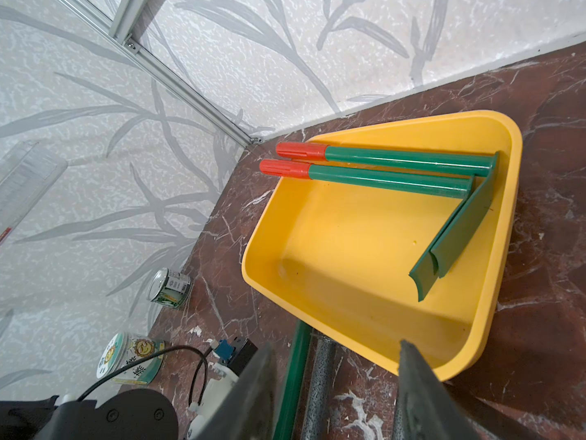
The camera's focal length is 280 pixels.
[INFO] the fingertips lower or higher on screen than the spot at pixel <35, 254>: lower
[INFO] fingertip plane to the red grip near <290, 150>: 38 cm
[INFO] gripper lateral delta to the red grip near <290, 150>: 8 cm left
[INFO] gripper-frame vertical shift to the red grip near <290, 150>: 6 cm down
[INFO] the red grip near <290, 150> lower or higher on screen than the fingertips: higher
